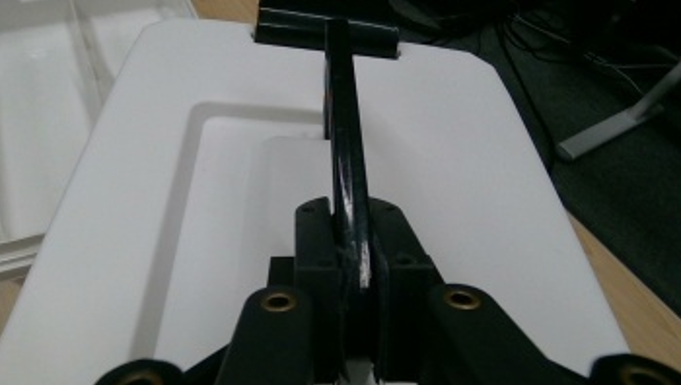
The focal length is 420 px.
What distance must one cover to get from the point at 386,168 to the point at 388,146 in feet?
0.041

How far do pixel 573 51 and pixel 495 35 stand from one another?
0.277 meters

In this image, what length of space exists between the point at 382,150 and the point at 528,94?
142.2cm

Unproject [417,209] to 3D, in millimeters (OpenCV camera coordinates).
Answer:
(30, 7, 169)

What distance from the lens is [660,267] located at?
3.722 ft

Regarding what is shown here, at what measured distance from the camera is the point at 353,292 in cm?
8.2

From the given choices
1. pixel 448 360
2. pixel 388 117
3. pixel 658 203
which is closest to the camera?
pixel 448 360

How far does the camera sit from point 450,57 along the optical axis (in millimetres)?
232

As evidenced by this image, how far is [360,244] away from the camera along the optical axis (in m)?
0.086

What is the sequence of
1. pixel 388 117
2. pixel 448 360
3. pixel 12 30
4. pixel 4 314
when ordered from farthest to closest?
pixel 12 30 > pixel 4 314 > pixel 388 117 > pixel 448 360

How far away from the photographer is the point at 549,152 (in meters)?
1.299

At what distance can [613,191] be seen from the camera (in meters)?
1.249

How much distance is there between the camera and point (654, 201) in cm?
125.2

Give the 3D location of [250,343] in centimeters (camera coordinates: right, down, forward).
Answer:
(-1.3, 2.2, 5.9)

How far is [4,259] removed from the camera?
0.213 metres

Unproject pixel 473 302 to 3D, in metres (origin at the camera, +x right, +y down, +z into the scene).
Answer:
(0.022, 0.018, 0.070)

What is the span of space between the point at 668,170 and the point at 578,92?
0.359 meters

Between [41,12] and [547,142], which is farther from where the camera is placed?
[547,142]

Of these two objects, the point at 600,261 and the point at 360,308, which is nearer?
the point at 360,308

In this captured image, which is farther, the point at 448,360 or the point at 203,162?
the point at 203,162

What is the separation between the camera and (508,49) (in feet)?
5.117

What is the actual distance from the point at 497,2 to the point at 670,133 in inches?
27.61

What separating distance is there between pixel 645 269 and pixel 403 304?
1308 millimetres
